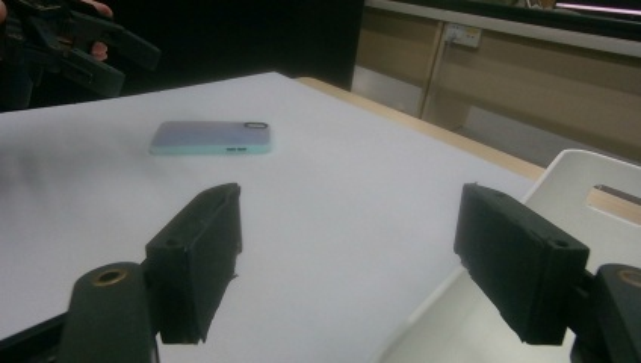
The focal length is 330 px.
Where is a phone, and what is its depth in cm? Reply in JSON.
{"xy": [210, 138], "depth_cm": 43.1}
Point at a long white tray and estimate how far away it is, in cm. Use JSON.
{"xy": [597, 177], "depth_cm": 25.3}
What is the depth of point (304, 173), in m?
0.382
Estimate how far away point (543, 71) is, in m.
1.418
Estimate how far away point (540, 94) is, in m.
1.459
